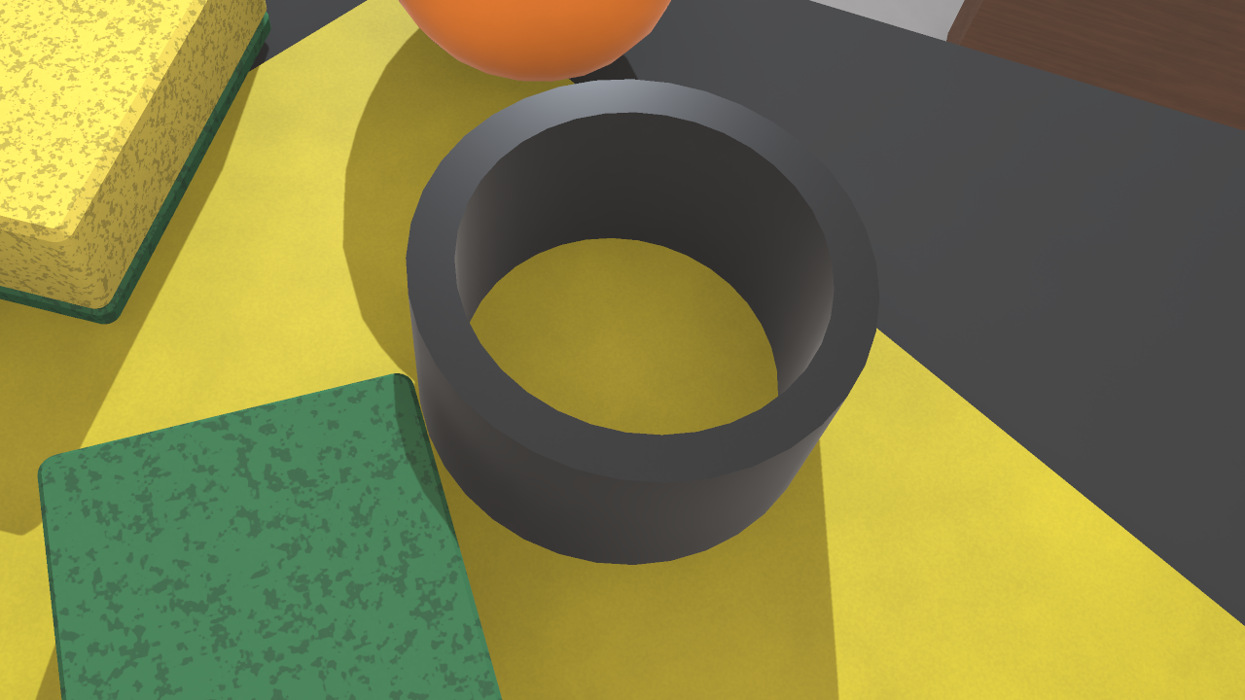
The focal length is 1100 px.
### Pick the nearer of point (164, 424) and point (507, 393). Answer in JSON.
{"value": "point (507, 393)"}

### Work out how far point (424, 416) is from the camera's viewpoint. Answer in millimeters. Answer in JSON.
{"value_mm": 248}

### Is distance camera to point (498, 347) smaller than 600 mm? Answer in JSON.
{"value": true}

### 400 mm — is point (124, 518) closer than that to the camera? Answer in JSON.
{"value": true}

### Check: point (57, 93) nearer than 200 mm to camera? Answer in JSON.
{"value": false}

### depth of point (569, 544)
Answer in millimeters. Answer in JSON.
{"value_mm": 232}

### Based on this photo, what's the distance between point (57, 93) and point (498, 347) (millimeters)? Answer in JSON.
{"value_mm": 110}

